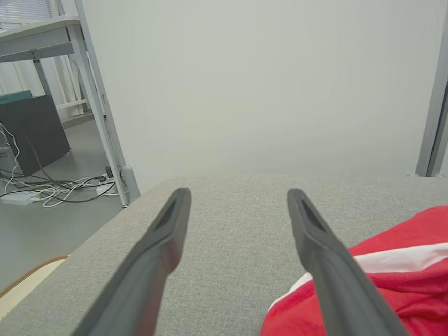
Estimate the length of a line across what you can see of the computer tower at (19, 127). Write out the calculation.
Actual size ≈ 46.6 cm
Edge pixels: (11, 102), (35, 171)
Size in pixels = √((35 - 11)² + (171 - 102)²) = 73 px
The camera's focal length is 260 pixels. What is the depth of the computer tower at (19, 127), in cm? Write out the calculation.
Distance from the camera = focal length · actual size / size in pixels = 260 · 46.6 / 73 = 166.0 cm
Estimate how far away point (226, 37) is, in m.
0.69
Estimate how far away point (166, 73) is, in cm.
77.9
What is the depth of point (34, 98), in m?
1.67
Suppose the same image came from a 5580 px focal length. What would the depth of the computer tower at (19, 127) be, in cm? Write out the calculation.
Distance from the camera = focal length · actual size / size in pixels = 5580 · 46.6 / 73 = 3562.0 cm
